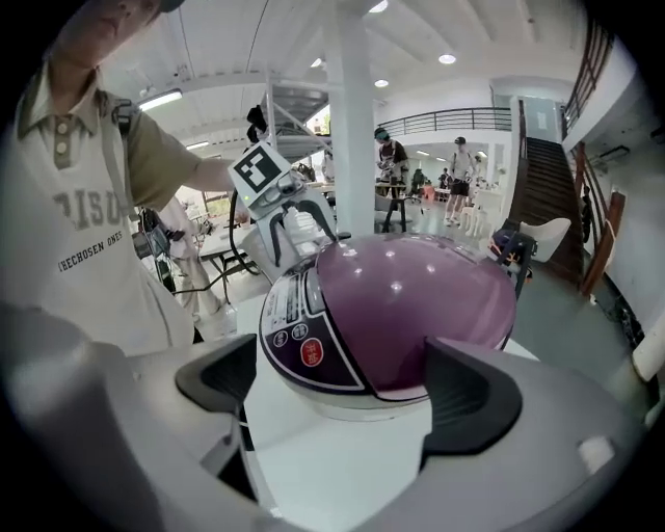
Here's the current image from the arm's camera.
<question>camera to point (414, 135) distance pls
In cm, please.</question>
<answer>476.5 cm</answer>
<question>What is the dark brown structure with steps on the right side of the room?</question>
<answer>It is a staircase.</answer>
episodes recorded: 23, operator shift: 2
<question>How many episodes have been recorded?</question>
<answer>23 episodes</answer>
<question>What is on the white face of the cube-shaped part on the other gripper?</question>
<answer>A black and white square marker</answer>
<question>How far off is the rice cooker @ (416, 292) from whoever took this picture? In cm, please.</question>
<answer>13.2 cm</answer>
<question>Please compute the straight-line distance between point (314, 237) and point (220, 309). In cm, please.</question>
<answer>131.5 cm</answer>
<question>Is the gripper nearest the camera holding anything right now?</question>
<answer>No, its jaws are open and there is nothing gripped between them.</answer>
